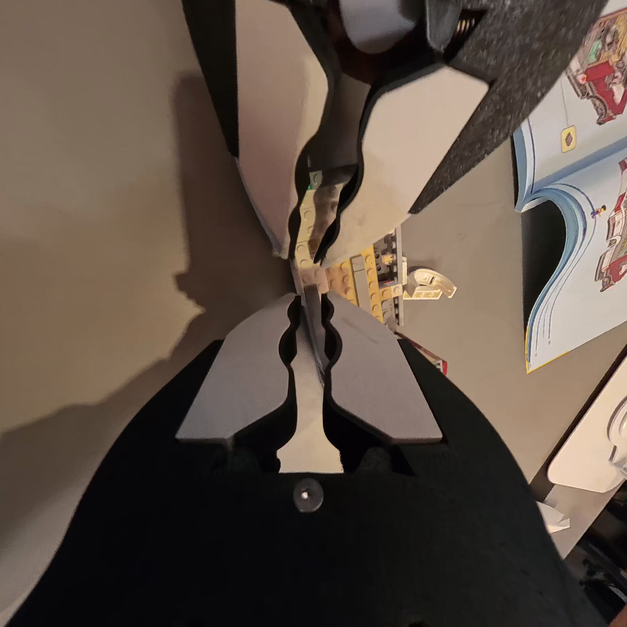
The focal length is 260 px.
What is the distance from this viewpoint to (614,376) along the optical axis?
0.284 metres

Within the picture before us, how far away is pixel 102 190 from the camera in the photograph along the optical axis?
0.134 meters

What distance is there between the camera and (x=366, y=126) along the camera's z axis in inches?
3.10

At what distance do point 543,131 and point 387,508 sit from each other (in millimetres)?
248

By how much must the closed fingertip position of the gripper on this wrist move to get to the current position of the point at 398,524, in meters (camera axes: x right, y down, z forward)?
(0.016, 0.046, -0.098)

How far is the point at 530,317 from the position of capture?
22.6 centimetres

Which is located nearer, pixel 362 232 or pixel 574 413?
pixel 362 232

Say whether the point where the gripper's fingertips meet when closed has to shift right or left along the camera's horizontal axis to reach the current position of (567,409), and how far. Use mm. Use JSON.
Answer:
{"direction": "right", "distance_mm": 279}

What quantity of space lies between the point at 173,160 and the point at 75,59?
2.03 inches

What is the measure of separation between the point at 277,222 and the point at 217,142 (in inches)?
2.68

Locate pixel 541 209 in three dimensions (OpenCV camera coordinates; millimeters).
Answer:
(177, -81, 204)

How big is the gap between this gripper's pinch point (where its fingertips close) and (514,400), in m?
0.252

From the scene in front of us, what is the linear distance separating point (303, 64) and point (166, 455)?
0.105 meters

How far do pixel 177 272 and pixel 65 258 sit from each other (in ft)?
0.176

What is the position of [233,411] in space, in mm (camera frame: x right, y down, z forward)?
(-21, 26, 70)

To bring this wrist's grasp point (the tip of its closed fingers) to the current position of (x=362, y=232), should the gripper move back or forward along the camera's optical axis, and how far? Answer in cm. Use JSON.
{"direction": "back", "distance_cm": 3.5}

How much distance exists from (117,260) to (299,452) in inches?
7.32

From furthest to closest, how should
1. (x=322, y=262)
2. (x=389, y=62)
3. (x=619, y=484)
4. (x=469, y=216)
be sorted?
(x=619, y=484) → (x=469, y=216) → (x=322, y=262) → (x=389, y=62)

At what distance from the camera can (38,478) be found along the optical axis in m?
0.168

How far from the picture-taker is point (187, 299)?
0.523ft

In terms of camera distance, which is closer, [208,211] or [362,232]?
[362,232]

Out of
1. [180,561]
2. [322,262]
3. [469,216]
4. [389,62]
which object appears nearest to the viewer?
[180,561]

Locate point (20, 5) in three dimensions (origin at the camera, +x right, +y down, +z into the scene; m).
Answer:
(-0.122, -0.128, 0.110)

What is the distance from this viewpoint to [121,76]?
12.4 cm

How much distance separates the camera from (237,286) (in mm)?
165

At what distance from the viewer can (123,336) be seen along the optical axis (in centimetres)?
15.6

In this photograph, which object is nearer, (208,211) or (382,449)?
(382,449)
